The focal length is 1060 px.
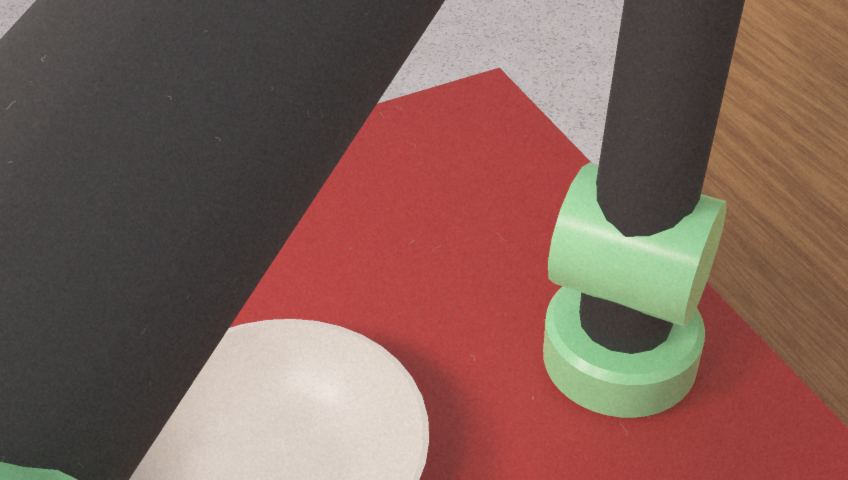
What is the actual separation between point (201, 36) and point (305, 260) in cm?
52.6

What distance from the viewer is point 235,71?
142mm

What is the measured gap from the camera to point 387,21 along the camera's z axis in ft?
0.534

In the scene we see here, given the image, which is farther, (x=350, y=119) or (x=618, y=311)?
(x=618, y=311)

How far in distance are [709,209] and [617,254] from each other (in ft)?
0.160

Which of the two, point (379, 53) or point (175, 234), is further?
point (379, 53)

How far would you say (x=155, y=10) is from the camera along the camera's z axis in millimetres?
140

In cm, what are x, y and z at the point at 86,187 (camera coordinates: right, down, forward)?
(-4.1, -0.6, 12.9)

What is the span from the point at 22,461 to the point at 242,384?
45.9 centimetres

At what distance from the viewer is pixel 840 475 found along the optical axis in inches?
21.20

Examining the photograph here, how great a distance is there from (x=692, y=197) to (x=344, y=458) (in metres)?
0.220

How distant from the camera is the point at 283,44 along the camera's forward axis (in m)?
0.147

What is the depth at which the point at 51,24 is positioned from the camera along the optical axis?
140 millimetres

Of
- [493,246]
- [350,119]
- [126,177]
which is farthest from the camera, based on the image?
[493,246]

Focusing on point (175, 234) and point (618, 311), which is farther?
point (618, 311)

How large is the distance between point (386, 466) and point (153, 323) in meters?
0.413

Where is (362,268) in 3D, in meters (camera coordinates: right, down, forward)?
(-0.038, 0.018, 0.657)

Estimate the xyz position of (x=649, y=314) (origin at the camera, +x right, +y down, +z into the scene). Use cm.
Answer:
(11.3, 3.7, 53.1)

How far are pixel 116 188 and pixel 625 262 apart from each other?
40.0cm

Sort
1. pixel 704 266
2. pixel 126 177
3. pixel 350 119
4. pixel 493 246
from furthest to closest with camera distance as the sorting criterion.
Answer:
pixel 493 246, pixel 704 266, pixel 350 119, pixel 126 177

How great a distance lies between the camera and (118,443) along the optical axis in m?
0.132

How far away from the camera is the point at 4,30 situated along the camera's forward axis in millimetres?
2281

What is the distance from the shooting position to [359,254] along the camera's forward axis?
667 mm
